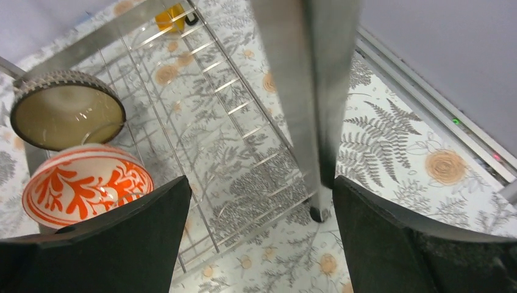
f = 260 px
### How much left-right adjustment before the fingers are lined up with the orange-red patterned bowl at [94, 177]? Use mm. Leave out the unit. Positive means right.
-178

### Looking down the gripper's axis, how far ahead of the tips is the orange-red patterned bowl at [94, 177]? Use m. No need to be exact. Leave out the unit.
0.07

